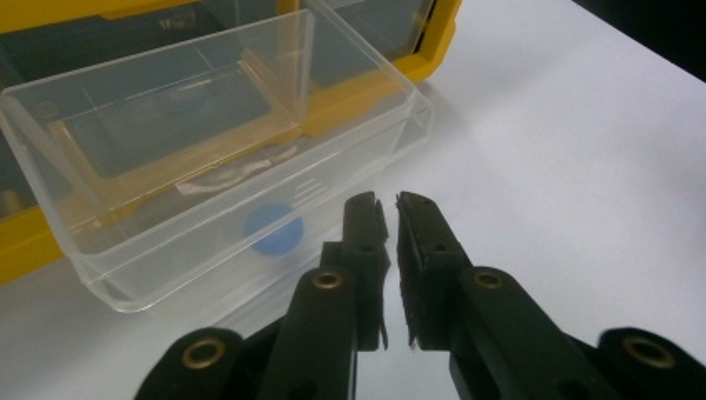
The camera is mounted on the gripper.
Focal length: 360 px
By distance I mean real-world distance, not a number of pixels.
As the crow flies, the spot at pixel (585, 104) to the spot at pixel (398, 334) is 11.1 in.
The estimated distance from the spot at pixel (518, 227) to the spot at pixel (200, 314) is 7.8 in.
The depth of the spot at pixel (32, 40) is 4.7 in.
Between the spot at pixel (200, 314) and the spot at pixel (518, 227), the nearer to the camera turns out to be the spot at pixel (200, 314).
